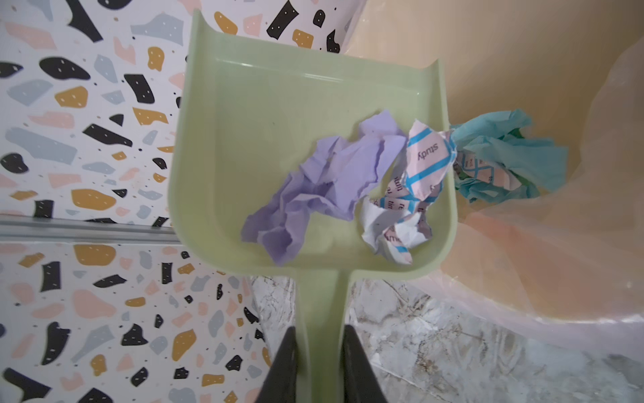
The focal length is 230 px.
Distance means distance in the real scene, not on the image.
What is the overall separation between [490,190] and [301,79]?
228 millimetres

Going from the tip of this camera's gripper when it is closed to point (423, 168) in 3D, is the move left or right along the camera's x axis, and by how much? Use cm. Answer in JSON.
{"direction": "right", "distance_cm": 6.2}

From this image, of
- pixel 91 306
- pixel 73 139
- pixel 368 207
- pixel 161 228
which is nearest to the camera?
pixel 368 207

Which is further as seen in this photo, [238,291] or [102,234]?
[238,291]

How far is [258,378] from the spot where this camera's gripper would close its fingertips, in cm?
59.3

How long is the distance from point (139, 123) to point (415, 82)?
431 mm

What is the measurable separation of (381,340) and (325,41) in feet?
1.66

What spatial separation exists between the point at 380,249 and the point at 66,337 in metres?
0.56

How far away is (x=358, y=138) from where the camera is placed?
5.29 inches

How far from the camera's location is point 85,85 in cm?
31.0

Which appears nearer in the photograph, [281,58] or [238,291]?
[281,58]

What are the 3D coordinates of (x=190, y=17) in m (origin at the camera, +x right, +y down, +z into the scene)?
(-0.172, -0.246, 0.306)

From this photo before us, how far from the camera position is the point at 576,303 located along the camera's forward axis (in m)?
0.09

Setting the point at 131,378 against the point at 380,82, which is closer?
the point at 380,82

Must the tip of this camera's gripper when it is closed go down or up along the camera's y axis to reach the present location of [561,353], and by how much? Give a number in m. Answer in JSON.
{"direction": "down", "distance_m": 0.105}

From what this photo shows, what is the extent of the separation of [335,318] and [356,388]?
1.11 inches

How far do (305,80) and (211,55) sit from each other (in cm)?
5.1

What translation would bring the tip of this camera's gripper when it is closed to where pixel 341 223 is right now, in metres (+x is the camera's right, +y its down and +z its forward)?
(0.014, -0.045, 0.033)

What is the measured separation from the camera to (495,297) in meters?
0.11

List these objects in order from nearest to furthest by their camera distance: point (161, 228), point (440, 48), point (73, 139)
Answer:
1. point (440, 48)
2. point (73, 139)
3. point (161, 228)

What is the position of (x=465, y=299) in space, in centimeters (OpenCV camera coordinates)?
(7.8, 4.3, 12.0)

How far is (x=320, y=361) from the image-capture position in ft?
0.24

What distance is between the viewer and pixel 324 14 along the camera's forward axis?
37.5 centimetres

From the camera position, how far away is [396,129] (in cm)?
13.7

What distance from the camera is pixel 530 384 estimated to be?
0.28 m

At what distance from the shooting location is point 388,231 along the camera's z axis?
0.414ft

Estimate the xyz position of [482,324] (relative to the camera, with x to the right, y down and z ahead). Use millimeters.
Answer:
(231, 146, 316)
